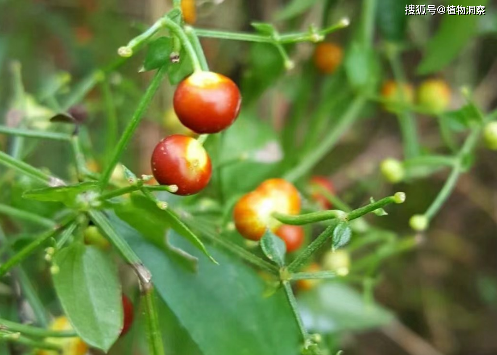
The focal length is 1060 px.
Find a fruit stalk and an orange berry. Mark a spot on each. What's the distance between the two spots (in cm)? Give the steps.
Fruit stalk: at (133, 124), depth ≈ 8.8 cm
Orange berry: at (265, 207), depth ≈ 10.3 cm
Gap in the image plane ≈ 1.3 cm
Depth gap = 10.3 - 8.8 = 1.5 cm
Distance = √(gap in the image plane² + depth gap²) = √(1.3² + 1.5²) = 2.0 cm
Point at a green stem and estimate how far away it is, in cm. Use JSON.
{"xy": [270, 39], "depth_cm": 9.4}
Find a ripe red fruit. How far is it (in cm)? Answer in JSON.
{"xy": [207, 102], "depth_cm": 8.7}
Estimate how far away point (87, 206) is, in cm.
9.4
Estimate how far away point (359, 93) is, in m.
0.13
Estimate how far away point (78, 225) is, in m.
0.10
